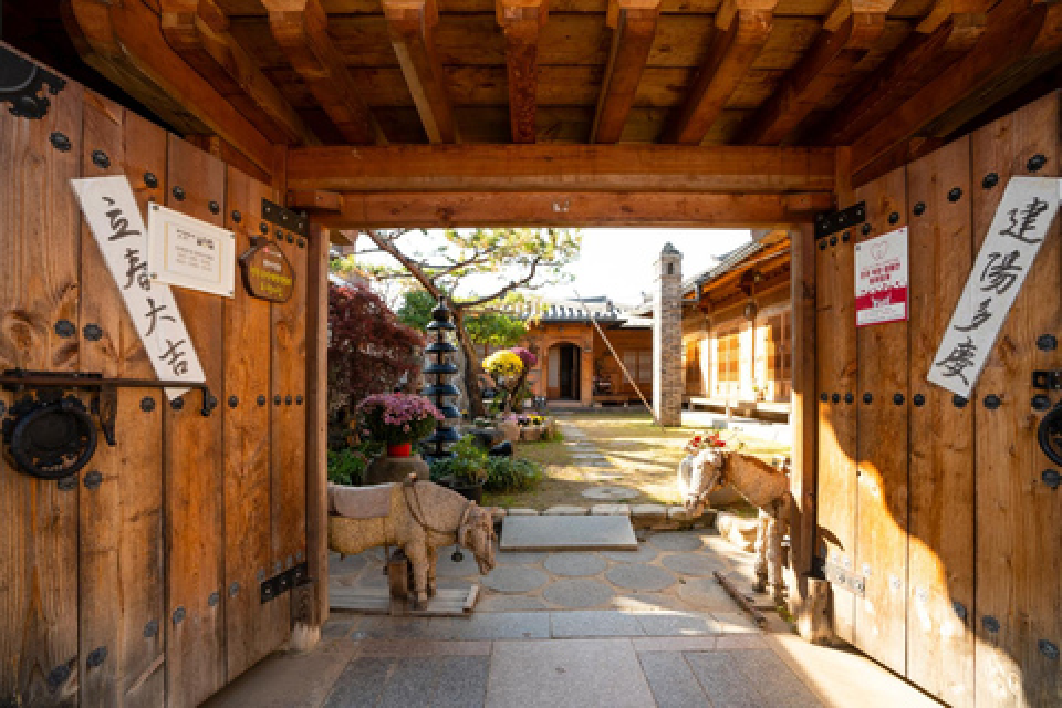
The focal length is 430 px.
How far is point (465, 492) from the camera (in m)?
4.875
